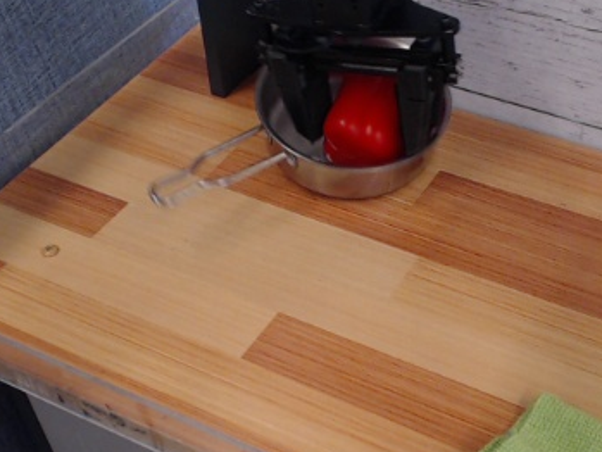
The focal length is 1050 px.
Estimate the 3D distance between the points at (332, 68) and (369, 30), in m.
0.037
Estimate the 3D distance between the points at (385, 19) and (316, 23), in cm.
3.1
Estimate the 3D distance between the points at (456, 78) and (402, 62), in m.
0.026
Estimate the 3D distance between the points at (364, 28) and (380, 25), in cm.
0.9
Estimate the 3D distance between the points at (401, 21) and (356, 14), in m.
0.022
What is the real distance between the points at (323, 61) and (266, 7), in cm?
3.6
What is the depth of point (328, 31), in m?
0.476
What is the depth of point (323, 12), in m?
0.471
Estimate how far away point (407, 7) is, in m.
0.483
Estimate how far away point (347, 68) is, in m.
0.497
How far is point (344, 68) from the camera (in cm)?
49.7
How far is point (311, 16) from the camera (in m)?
0.486
